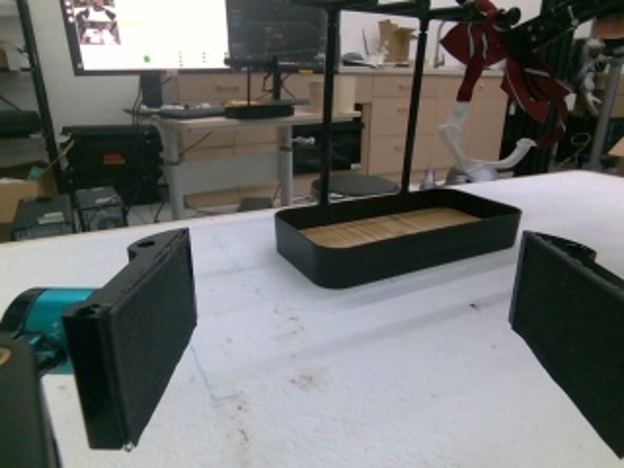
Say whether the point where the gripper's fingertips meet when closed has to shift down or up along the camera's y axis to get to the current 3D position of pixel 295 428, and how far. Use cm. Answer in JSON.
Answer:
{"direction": "down", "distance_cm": 7.4}

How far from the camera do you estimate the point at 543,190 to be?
1.818ft

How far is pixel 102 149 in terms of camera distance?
94.98 inches

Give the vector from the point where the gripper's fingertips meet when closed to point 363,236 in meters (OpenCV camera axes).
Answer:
(0.034, -0.005, 0.249)

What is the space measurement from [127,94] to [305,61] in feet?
4.56

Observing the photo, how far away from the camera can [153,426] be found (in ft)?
0.58

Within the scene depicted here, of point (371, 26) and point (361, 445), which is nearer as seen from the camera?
point (361, 445)

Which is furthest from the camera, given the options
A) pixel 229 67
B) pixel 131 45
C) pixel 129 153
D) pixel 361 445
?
pixel 129 153

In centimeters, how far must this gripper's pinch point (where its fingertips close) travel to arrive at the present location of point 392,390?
11.1

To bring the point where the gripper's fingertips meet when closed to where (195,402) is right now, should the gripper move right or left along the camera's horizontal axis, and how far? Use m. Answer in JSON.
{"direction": "left", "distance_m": 0.062}

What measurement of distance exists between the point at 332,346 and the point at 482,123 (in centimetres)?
301.9

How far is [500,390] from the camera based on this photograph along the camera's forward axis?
0.647 feet

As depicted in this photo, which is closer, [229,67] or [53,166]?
[229,67]

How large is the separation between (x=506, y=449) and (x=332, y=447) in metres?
0.07

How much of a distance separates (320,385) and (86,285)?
191 mm

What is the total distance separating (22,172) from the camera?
228.1 centimetres

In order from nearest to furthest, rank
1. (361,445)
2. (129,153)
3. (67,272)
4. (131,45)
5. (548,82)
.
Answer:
(361,445), (67,272), (548,82), (131,45), (129,153)

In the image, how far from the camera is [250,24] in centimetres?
180.9

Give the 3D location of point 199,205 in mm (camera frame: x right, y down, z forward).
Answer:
(-701, -177, 2650)

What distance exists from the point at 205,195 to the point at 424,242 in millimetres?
2491

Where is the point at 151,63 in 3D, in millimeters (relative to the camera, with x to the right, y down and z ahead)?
(-596, -632, 1561)

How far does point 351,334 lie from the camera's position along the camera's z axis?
0.24 metres

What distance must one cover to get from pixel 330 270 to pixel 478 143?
2.96 meters

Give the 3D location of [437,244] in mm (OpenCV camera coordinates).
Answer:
(94, 8, 318)

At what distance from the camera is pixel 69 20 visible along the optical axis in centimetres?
136.1

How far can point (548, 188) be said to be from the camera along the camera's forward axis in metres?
0.57

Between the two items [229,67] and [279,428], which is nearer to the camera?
[279,428]
